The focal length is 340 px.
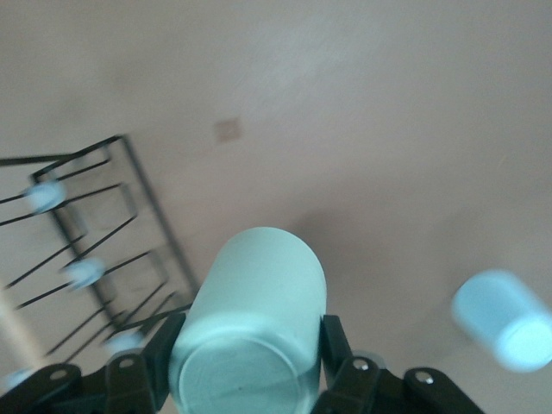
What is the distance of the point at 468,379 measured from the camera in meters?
0.418

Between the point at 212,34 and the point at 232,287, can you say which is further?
the point at 212,34

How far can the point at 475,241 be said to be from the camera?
0.378 meters

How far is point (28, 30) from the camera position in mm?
375

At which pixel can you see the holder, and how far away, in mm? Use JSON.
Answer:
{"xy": [96, 234], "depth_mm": 424}

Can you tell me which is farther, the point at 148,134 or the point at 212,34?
the point at 148,134

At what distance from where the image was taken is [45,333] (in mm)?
467

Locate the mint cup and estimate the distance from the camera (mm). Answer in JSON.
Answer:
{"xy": [254, 320], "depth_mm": 123}

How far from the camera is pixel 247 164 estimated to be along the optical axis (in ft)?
1.265

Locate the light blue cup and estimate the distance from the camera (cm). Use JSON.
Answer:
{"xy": [502, 320], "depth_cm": 32.6}

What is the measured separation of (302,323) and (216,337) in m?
0.034

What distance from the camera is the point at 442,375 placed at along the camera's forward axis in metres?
0.105

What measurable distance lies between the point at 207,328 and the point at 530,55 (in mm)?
401

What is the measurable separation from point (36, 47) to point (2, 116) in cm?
9.6

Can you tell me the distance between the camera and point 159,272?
1.402 feet

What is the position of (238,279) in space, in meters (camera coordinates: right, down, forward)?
(-0.018, 0.032, 0.148)

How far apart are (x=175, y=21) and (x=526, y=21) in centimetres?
35.8

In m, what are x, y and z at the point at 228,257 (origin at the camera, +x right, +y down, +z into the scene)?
(-0.026, 0.026, 0.177)

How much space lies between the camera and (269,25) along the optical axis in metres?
0.351

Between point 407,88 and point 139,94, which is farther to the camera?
point 139,94
